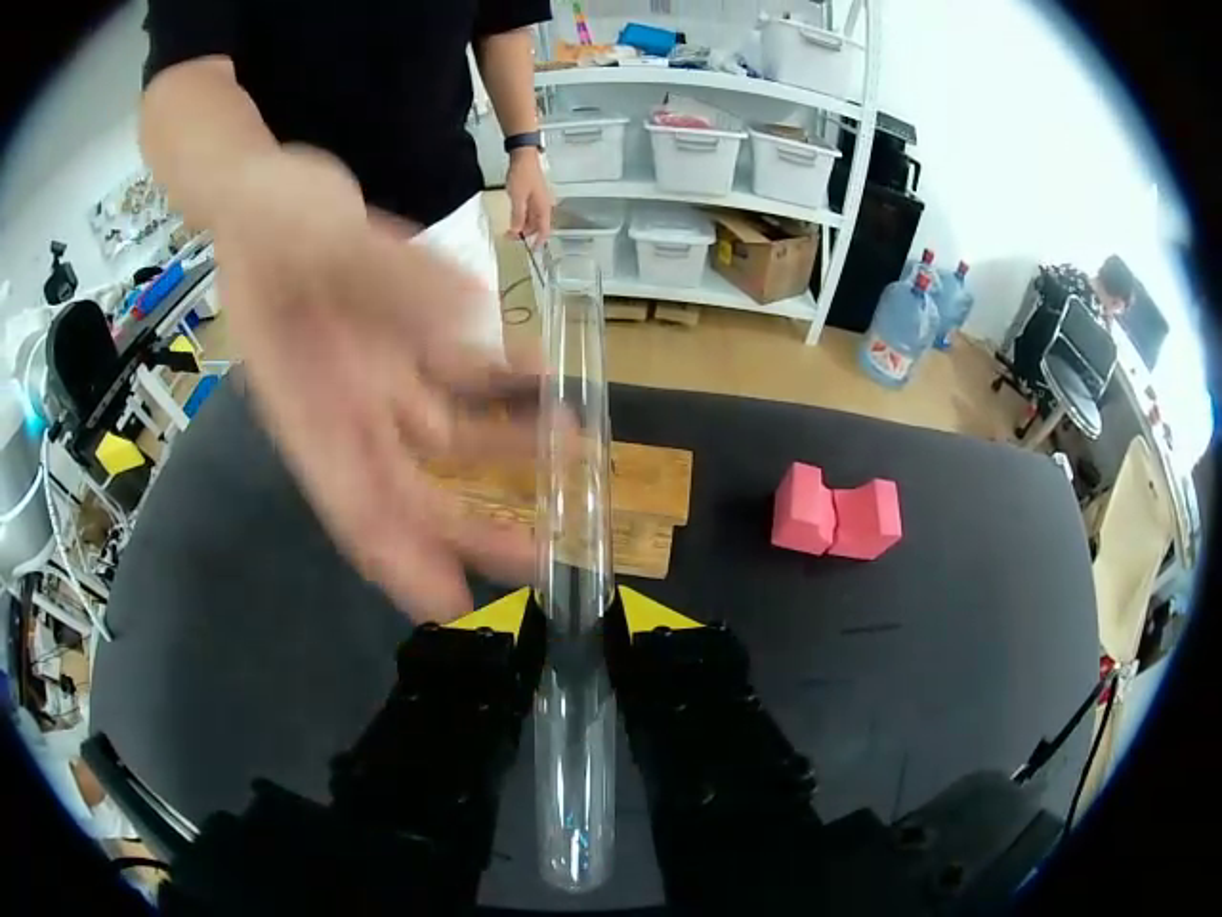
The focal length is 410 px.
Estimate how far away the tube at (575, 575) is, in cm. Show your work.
Physical size ≈ 1.9 cm
Edge pixels: (537, 575), (611, 575)
Apparent size = 611 - 537 = 74 px
Distance = focal length * physical size / apparent size = 410 * 1.9 / 74 = 10.5 cm
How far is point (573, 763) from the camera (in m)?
0.083
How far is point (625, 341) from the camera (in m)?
1.526
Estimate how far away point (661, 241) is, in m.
1.274
